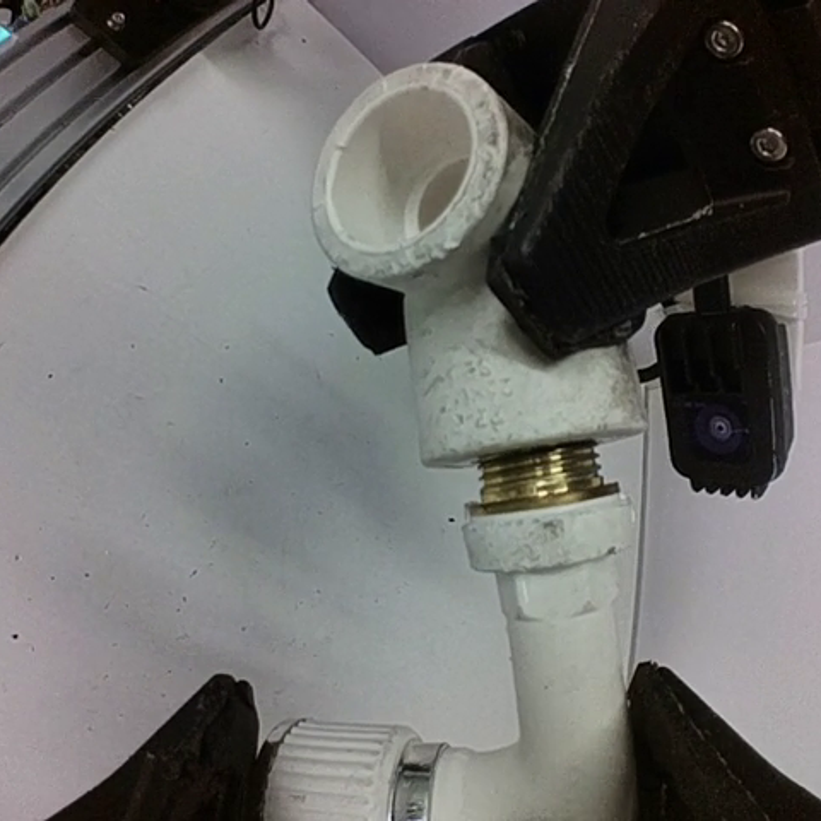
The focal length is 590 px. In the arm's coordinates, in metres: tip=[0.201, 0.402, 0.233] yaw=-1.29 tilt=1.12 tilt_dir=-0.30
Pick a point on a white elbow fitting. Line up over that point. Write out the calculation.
White elbow fitting: pixel (425, 161)
Where the gripper would land: (450, 706)
Error right in the picture ≈ -0.036 m
Error up in the picture ≈ 0.079 m
Picture right, in the arm's axes = (cos(yaw), sin(yaw)) = (cos(-1.29), sin(-1.29)) = (0.277, -0.961)
Picture up, in the arm's axes = (-sin(yaw), cos(yaw)) = (0.961, 0.277)
Move = error right × picture right + error up × picture up = -0.036 × (0.277, -0.961) + 0.079 × (0.961, 0.277) = (0.066, 0.056) m
New position = tip + move = (0.201, 0.402) + (0.066, 0.056) = (0.267, 0.458) m
Length of the move = √(0.066² + 0.056²) = 0.087 m
Lined up already (within 0.02 m)? 0.087 ≥ 0.02, so no
